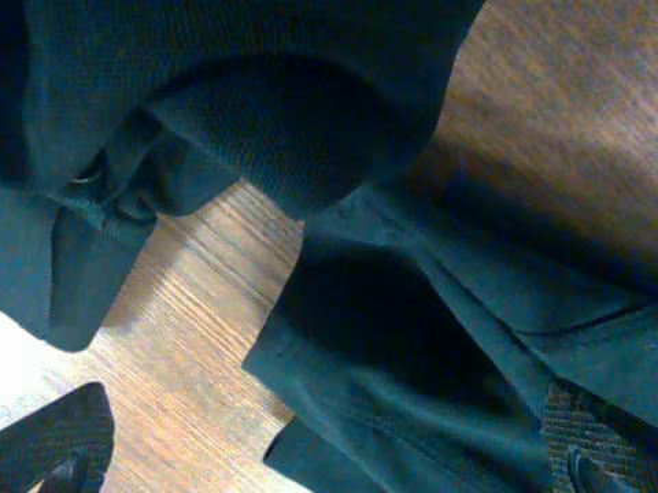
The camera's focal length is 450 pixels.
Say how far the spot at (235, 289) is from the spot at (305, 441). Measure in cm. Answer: A string stretched from the spot at (235, 289) to the spot at (305, 441) would measure 6.4 cm.
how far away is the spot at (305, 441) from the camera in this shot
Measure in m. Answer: The distance between the lens and the spot at (305, 441) is 0.165 m.
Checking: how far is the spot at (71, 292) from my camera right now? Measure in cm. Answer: The spot at (71, 292) appears at a camera distance of 13.8 cm.
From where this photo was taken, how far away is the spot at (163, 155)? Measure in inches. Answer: Looking through the camera, the spot at (163, 155) is about 4.9 in away.
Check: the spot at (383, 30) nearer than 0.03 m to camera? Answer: No
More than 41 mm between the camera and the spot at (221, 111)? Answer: Yes
